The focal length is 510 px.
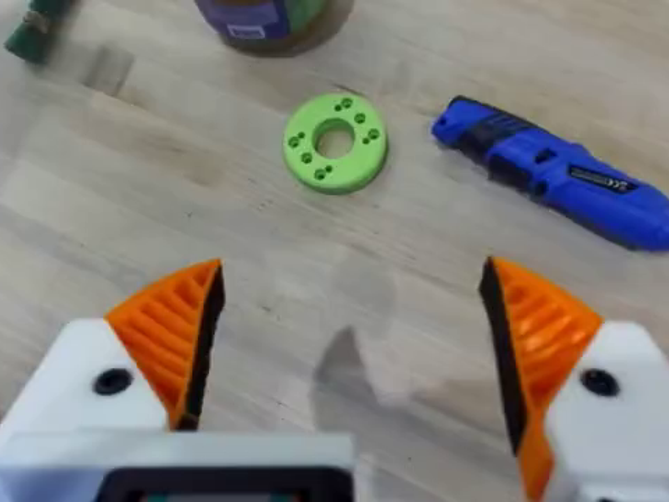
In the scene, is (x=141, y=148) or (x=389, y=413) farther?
(x=141, y=148)

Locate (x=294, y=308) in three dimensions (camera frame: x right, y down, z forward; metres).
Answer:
(-0.033, 0.048, 0.428)

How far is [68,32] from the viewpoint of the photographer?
52.0 centimetres

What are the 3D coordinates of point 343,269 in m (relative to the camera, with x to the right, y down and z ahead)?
(0.008, 0.016, 0.430)

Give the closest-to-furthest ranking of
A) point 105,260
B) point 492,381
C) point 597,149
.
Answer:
point 492,381
point 597,149
point 105,260

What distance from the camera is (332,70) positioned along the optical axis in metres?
0.474

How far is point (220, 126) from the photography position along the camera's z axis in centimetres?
47.5

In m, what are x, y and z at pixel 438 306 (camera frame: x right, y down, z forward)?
(0.084, 0.045, 0.414)

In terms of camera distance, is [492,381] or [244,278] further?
[244,278]

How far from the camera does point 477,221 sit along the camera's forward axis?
426mm

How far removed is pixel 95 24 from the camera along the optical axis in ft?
1.702

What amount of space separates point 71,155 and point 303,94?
0.227 metres

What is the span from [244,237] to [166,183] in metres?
0.093

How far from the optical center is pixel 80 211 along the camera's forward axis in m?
0.472

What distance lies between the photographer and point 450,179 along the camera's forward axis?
436mm

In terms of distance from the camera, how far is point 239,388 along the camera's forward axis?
0.420 m

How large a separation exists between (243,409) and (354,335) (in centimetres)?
10.8

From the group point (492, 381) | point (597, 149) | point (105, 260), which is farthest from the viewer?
point (105, 260)

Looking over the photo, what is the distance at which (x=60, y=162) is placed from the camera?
486 mm

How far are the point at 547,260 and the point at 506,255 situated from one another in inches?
1.25

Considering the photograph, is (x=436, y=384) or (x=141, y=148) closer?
(x=436, y=384)

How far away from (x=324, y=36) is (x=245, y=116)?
10.7 cm

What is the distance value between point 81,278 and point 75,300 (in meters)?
0.020
